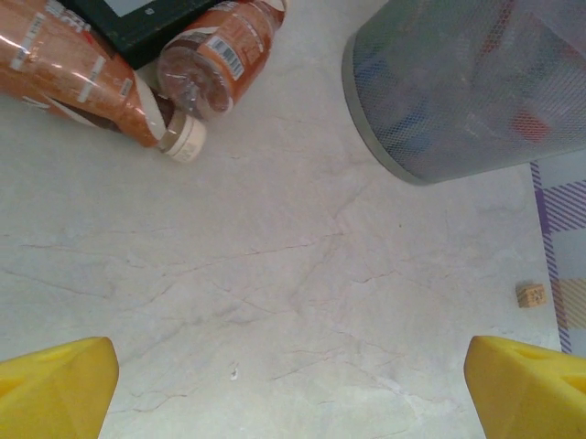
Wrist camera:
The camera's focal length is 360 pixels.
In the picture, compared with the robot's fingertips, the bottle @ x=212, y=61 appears higher.
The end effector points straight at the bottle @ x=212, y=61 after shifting 48 mm to the left and 64 mm up.
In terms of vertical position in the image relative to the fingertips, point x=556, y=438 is further down.
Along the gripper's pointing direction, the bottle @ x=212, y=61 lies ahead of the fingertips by 180 mm.
